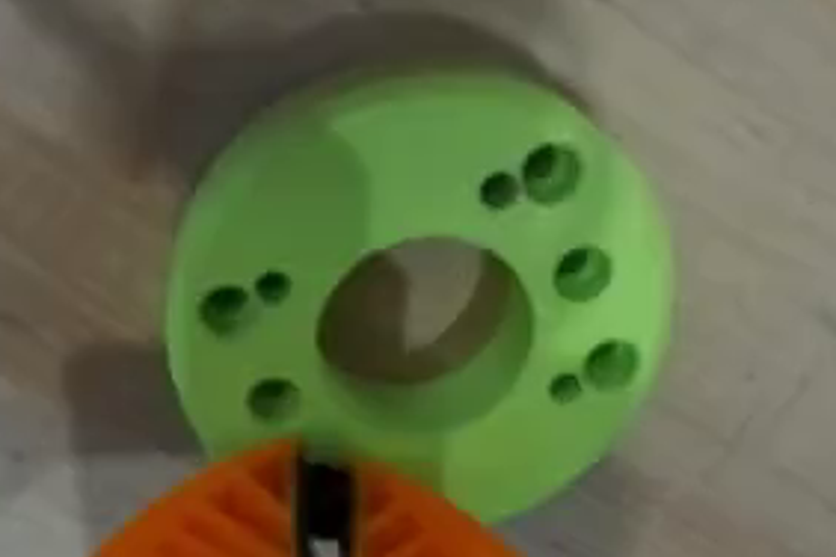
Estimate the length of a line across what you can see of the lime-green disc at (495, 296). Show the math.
Physical size ≈ 8.6 cm
Edge pixels: (184, 222), (665, 337)
Size in the image = √((665 - 184)² + (337 - 222)²) = 495 px
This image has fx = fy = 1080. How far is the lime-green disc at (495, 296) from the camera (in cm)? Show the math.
Depth = focal length · physical size / size in the image = 1080 · 8.6 / 495 = 18.8 cm
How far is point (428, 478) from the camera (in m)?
0.21
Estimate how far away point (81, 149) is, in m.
0.19
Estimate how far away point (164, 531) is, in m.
0.17
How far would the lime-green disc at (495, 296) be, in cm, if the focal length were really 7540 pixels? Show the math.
Depth = focal length · physical size / size in the image = 7540 · 8.6 / 495 = 131.0 cm
